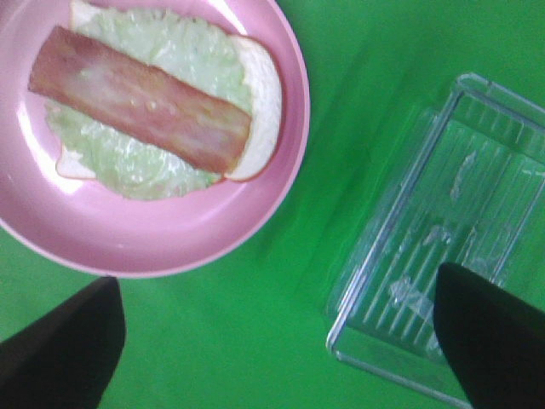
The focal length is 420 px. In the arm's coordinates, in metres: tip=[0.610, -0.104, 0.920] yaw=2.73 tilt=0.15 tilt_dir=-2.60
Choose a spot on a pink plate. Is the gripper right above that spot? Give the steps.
Pink plate: pixel (97, 232)
Where the gripper would land: (246, 178)
Gap right in the picture ≈ -0.095 m
Gap up in the picture ≈ -0.035 m
Picture right, in the arm's axes = (cos(yaw), sin(yaw)) = (cos(2.73), sin(2.73)) = (-0.916, 0.400)
Picture up, in the arm's axes = (-sin(yaw), cos(yaw)) = (-0.400, -0.916)
Move = gap right · picture right + gap up · picture up = -0.095 · (-0.916, 0.400) + (-0.035) · (-0.400, -0.916) = (0.101, -0.006) m
Target = tip + move = (0.610, -0.104) + (0.101, -0.006) = (0.711, -0.110) m
Distance to move = √(0.101² + (-0.006)²) = 0.101 m
Lined up (within 0.02 m)? 0.101 ≥ 0.02, so no
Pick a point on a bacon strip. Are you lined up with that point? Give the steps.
Bacon strip: pixel (131, 95)
Where the gripper would land: (246, 178)
Gap right in the picture ≈ -0.068 m
Gap up in the picture ≈ 0.051 m
Picture right, in the arm's axes = (cos(yaw), sin(yaw)) = (cos(2.73), sin(2.73)) = (-0.916, 0.400)
Picture up, in the arm's axes = (-sin(yaw), cos(yaw)) = (-0.400, -0.916)
Move = gap right · picture right + gap up · picture up = -0.068 · (-0.916, 0.400) + 0.051 · (-0.400, -0.916) = (0.042, -0.074) m
Target = tip + move = (0.610, -0.104) + (0.042, -0.074) = (0.652, -0.178) m
Distance to move = √(0.042² + (-0.074)²) = 0.085 m
Lined up (within 0.02 m)? 0.085 ≥ 0.02, so no
